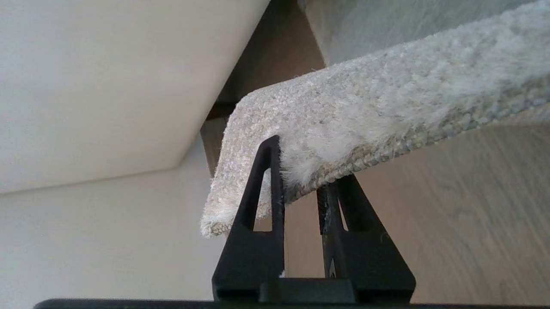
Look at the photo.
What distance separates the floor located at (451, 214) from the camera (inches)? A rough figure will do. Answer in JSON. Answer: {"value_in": 13}
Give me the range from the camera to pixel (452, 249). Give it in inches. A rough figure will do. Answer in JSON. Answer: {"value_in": 13}
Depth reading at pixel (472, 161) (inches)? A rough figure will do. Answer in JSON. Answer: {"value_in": 13}
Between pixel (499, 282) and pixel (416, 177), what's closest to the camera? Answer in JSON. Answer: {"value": "pixel (499, 282)"}
